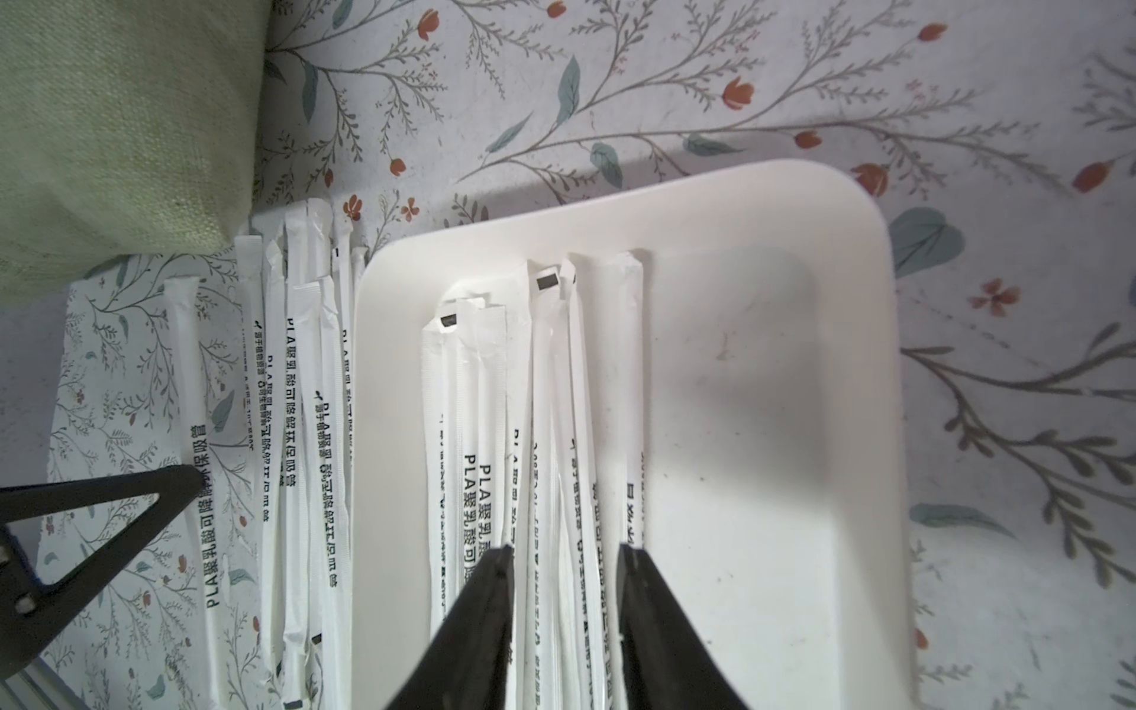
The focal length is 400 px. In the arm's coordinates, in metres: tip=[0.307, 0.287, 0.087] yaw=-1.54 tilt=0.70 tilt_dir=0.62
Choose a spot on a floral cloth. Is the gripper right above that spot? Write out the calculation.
Floral cloth: pixel (447, 112)
Where the gripper would land: (638, 503)
Offset right in the picture ≈ -0.100 m
Offset up in the picture ≈ 0.179 m
Picture right, in the arm's axes = (cos(yaw), sin(yaw)) = (cos(-1.54), sin(-1.54)) = (0.031, -1.000)
Picture up, in the arm's axes = (-sin(yaw), cos(yaw)) = (1.000, 0.031)
Move = offset right * picture right + offset up * picture up = -0.100 * (0.031, -1.000) + 0.179 * (1.000, 0.031) = (0.176, 0.106) m
New position = tip + move = (0.307, 0.287) + (0.176, 0.106) = (0.483, 0.393) m
Length of the move = sqrt(0.176^2 + 0.106^2) = 0.205 m
Lined up (within 0.02 m)? 0.205 >= 0.02, so no
